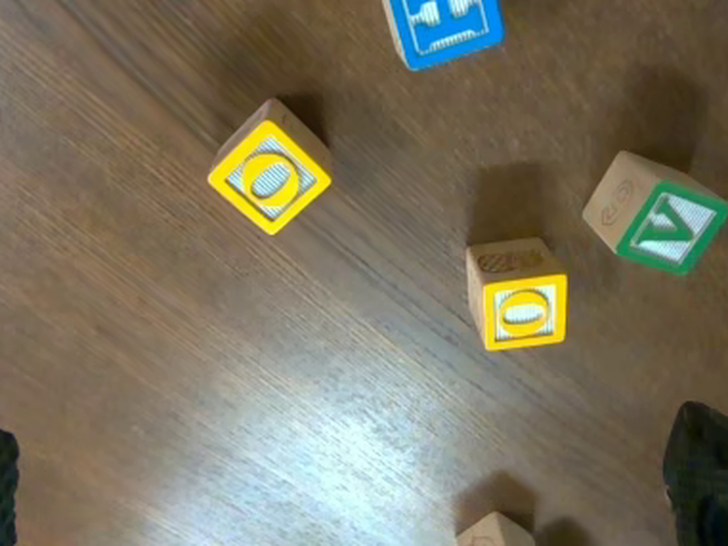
Query: Before I pick it up, is the yellow-faced wooden block located at <514, 270> wider than 2 cm? Format: JSON
Result: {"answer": true}
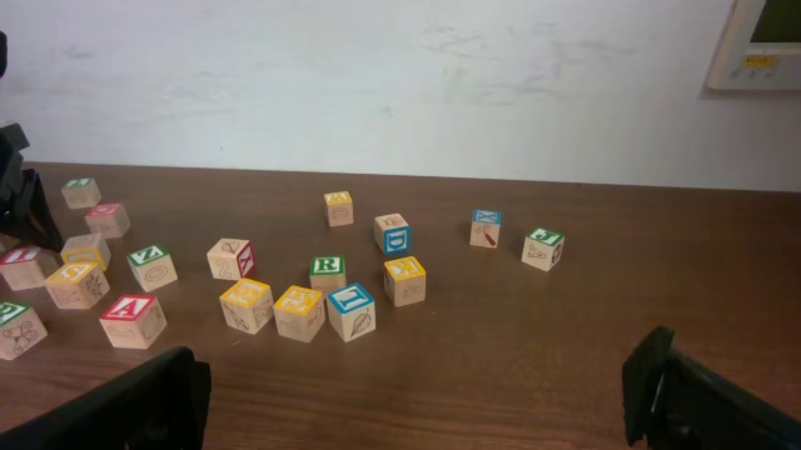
Query: Before I pick it up, is the wooden letter block located at <298, 305> wider than 9 cm? Format: JSON
Result: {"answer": false}
